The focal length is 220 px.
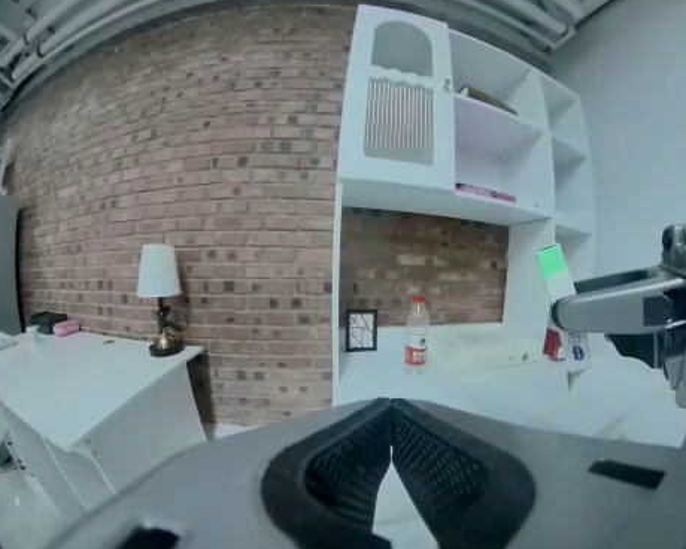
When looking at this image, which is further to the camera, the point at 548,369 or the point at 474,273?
the point at 474,273

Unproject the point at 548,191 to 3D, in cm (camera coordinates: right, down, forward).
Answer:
(68.0, -30.4, 55.3)

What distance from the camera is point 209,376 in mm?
852

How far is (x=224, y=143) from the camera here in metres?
0.811

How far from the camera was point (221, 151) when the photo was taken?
81.2 cm

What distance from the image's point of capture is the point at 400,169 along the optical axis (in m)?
0.514

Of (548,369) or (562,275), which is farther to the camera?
(548,369)

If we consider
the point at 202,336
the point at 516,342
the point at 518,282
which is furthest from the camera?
the point at 202,336

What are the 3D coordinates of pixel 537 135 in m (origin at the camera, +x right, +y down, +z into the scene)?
(0.672, -0.533, 0.559)

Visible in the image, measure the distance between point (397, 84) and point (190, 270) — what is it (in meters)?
0.938

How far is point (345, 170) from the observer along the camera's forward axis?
50.9 cm

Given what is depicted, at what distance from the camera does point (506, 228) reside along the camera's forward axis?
85.6cm

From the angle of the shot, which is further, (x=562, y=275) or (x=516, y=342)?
(x=516, y=342)

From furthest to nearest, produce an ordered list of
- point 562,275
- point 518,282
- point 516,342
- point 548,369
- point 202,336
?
point 202,336
point 518,282
point 516,342
point 548,369
point 562,275

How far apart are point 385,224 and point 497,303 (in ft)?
2.087

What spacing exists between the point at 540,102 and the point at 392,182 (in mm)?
738

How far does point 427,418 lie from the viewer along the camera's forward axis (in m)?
0.080

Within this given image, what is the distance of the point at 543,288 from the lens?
0.578 m

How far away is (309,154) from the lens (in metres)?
0.824

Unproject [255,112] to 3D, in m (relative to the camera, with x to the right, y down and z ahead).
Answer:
(-0.372, -0.647, 0.808)

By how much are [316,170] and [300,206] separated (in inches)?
5.91

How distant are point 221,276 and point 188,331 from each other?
0.275m

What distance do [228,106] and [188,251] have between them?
0.604 metres
